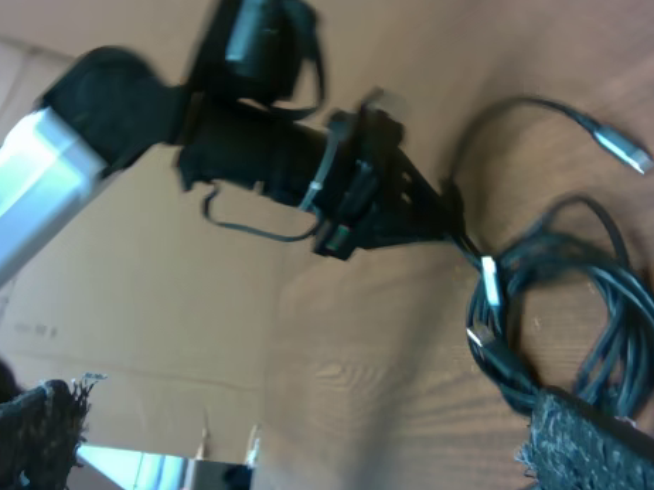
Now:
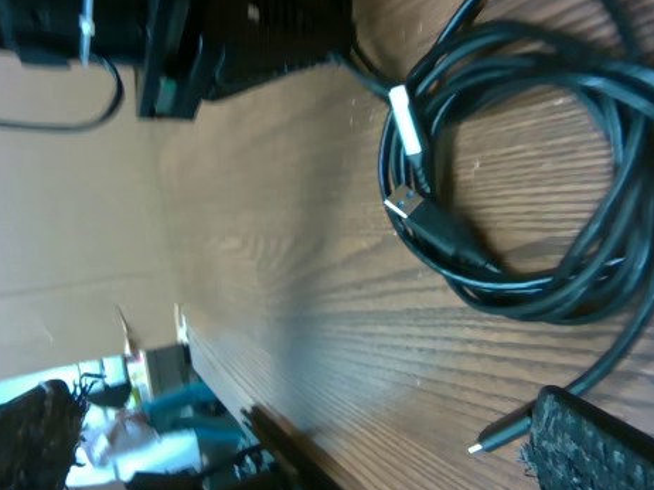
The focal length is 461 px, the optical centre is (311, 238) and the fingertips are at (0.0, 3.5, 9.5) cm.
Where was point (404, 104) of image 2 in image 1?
[491, 271]
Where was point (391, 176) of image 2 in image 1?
[475, 315]
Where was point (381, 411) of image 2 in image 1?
out of view
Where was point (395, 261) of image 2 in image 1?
[470, 391]
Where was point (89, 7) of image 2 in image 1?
[321, 176]
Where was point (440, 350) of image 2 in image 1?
[494, 470]
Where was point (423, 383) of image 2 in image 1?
out of view
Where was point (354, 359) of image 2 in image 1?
[420, 480]
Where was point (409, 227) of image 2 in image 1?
[482, 353]
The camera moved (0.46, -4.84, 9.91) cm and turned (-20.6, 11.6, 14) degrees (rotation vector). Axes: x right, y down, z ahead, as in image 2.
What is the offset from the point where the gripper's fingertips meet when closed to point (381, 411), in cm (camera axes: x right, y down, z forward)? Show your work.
Match in image 1: out of view, so can't triangulate
Depth by eye ≈ 28.9 cm
Right of the camera = (x - centre x) * depth / focal length = (381 - 311) * 28.9 / 461 = 4.4 cm
Down from the camera = (y - centre y) * depth / focal length = (411 - 238) * 28.9 / 461 = 10.8 cm
Offset = (right, down, depth) - fingertips = (4.4, 10.8, 28.9) - (0.0, 3.5, 9.5) = (4.4, 7.3, 19.4) cm
Is that point where the fingertips would close? no
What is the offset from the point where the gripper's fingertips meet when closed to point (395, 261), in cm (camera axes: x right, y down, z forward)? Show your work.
Match in image 1: (470, 391)
Lens distortion: small
Corrected for the turn = (470, 391) rotated by (20.6, -11.6, -14) degrees = (377, 190)
Shift in y = 190 - 261 = -71 px
Pixels from centre = 190 - 238 = -48 px
Depth = (focal length * move down - pixels from centre * move ahead) / shift = (461 * (-4.84) - (-48) * 9.91) / (-71) = (-2231.24 - (-475.68)) / (-71) = -1755.56 / (-71) = 24.7 cm
Right of the camera = (x - centre x) * depth / focal length = (395 - 311) * 24.7 / 461 = 4.5 cm
Down from the camera = (y - centre y) * depth / focal length = (261 - 238) * 24.7 / 461 = 1.2 cm
Offset = (right, down, depth) - fingertips = (4.5, 1.2, 24.7) - (0.0, 3.5, 9.5) = (4.5, -2.3, 15.2) cm
Is that point where the fingertips would close? no
